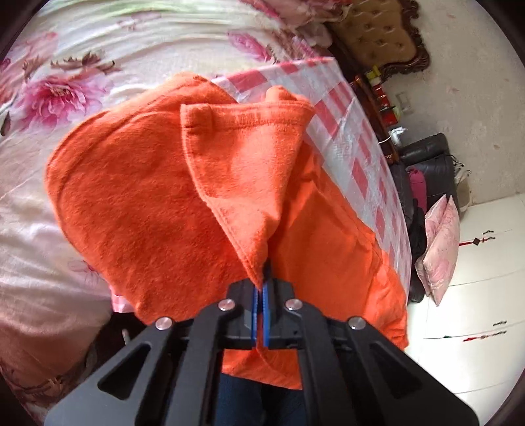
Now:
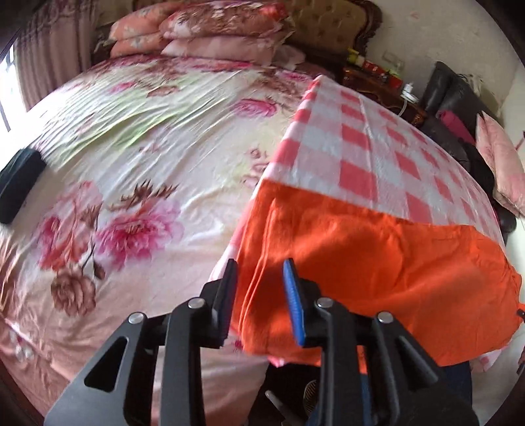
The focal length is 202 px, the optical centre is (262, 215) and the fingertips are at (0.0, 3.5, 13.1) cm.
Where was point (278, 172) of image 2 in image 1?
[222, 89]
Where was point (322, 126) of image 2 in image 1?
[300, 86]
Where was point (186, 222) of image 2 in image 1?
[107, 106]
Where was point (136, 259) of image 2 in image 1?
[41, 123]
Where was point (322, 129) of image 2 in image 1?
[298, 88]
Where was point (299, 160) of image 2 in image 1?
[253, 91]
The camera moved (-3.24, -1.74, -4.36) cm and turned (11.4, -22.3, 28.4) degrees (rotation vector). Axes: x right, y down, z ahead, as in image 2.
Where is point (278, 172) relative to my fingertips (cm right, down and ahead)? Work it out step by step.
Match in image 1: (222, 89)
Lens distortion: too large to triangulate
Depth ≈ 21.7 cm
Right of the camera = (x - centre x) × depth / focal length = (278 - 262) × 21.7 / 202 = 1.7 cm
Down from the camera = (y - centre y) × depth / focal length = (172 - 215) × 21.7 / 202 = -4.6 cm
Offset = (right, down, depth) - fingertips = (1.7, -4.6, 21.7) - (0.0, 3.5, 13.1) = (1.7, -8.1, 8.6) cm
Between the fingers? no
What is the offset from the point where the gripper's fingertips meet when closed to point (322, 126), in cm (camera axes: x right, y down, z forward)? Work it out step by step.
Match in image 1: (300, 86)
Lens distortion: too large to triangulate
Depth ≈ 29.2 cm
Right of the camera ≈ 9.5 cm
Down from the camera ≈ -14.2 cm
Offset = (right, down, depth) - fingertips = (9.5, -14.2, 29.2) - (0.0, 3.5, 13.1) = (9.5, -17.7, 16.1) cm
Between the fingers? no
